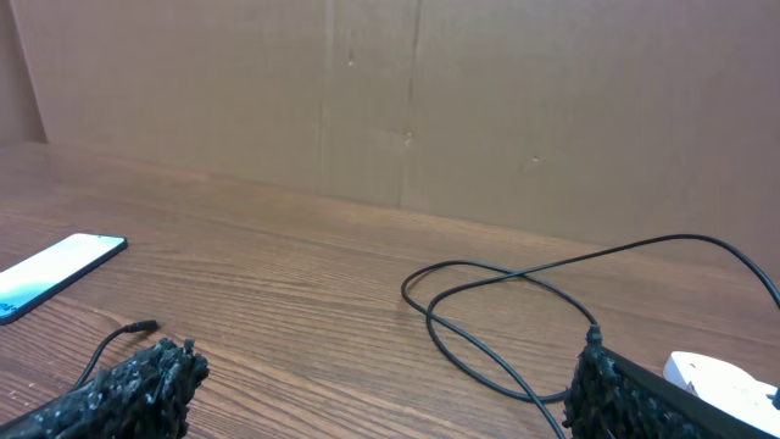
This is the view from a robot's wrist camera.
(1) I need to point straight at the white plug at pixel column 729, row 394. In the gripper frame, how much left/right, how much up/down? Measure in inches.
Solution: right 9.3 in, down 6.0 in
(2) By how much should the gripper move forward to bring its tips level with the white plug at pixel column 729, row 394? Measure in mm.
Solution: 125 mm
